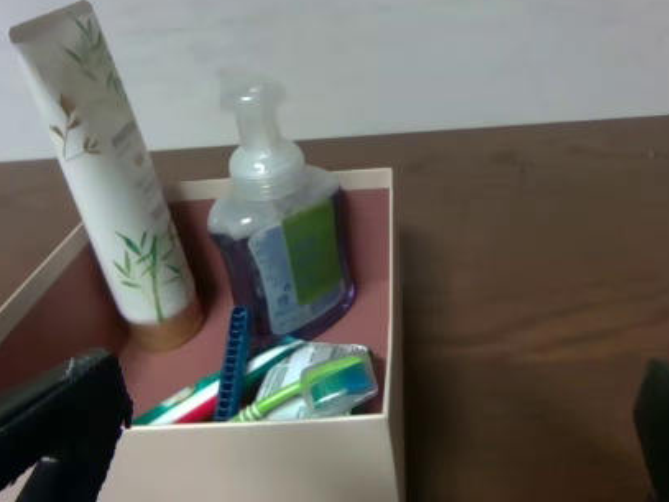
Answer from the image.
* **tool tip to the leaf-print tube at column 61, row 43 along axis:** 0.195 meters
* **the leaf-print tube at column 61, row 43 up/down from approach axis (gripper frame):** up by 0.035 meters
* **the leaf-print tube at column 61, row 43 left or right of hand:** left
